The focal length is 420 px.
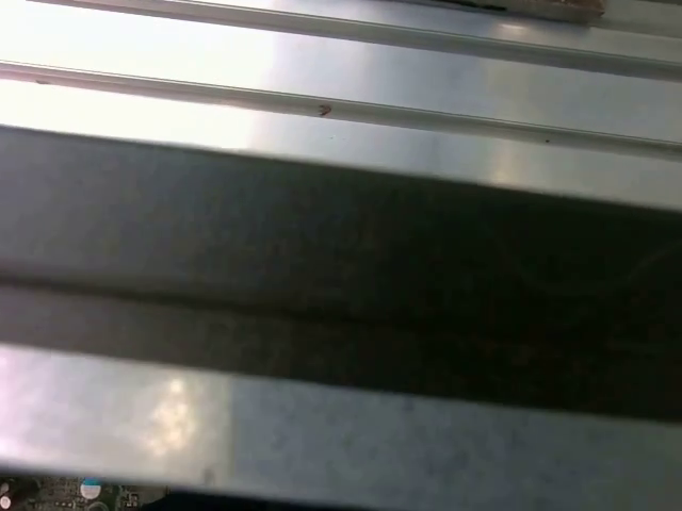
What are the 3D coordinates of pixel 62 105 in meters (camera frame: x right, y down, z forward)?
(-0.133, -0.074, 0.199)

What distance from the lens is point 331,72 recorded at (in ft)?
0.669

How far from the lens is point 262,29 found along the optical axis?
20.5 centimetres

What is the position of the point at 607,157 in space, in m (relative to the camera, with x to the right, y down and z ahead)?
(0.130, -0.051, 0.203)

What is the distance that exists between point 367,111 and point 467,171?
0.186 ft

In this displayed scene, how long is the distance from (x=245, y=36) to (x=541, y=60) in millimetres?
146

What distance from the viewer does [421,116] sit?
20.4cm

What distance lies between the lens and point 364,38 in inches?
8.13

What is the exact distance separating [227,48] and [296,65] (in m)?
0.035

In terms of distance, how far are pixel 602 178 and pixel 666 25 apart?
0.087 m

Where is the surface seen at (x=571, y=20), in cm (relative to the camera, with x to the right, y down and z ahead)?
(11.4, -11.9, 20.6)

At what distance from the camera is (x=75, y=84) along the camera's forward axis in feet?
0.656

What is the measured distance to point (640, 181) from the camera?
202 millimetres

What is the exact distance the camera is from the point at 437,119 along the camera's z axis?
0.204 meters

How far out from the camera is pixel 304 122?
7.97 inches

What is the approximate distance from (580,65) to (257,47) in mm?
160

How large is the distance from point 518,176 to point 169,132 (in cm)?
16.9

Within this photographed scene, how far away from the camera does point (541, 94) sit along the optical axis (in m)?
0.205
